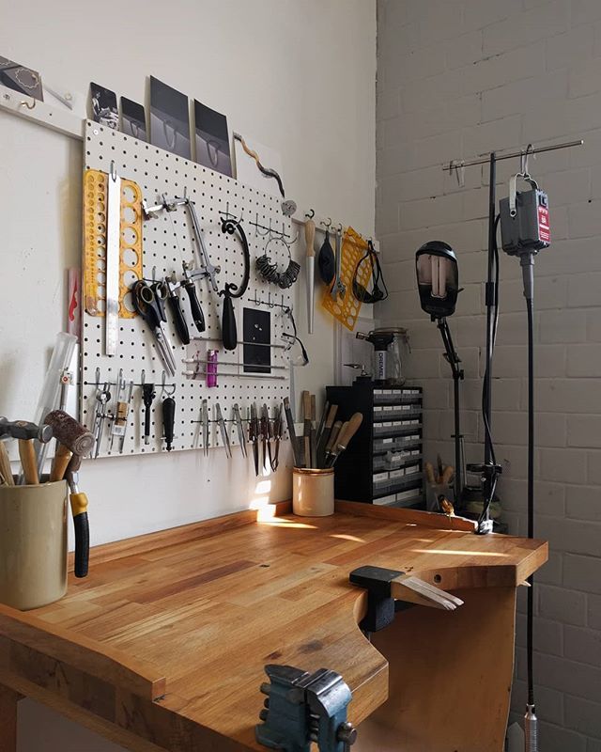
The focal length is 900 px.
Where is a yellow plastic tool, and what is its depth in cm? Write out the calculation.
Location: (100, 243)
Endpoints: (103, 315), (107, 176)
Apparent span = sqrt((107 - 103)^2 + (315 - 176)^2) = 139 px
Physical span ≈ 25.1 cm
Distance = focal length * physical span / apparent span = 900 * 25.1 / 139 = 162.5 cm
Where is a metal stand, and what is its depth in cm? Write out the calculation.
Location: (490, 320)
Endpoints: (479, 531), (504, 153)
Apparent span = sqrt((504 - 479)^2 + (531 - 153)^2) = 379 px
Physical span ≈ 78.8 cm
Distance = focal length * physical span / apparent span = 900 * 78.8 / 379 = 187.1 cm
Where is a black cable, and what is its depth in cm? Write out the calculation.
Location: (529, 498)
Endpoints: (529, 298), (529, 704)
Apparent span = 704 - 298 = 406 px
Physical span ≈ 81.5 cm
Distance = focal length * physical span / apparent span = 900 * 81.5 / 406 = 180.7 cm
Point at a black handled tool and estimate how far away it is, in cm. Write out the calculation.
Location: (234, 289)
Endpoints: (228, 349), (238, 222)
Apparent span = sqrt((238 - 228)^2 + (349 - 222)^2) = 127 px
Physical span ≈ 26.2 cm
Distance = focal length * physical span / apparent span = 900 * 26.2 / 127 = 185.7 cm
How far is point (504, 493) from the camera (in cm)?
220.0
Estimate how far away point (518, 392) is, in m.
2.18
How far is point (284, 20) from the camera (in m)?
2.12
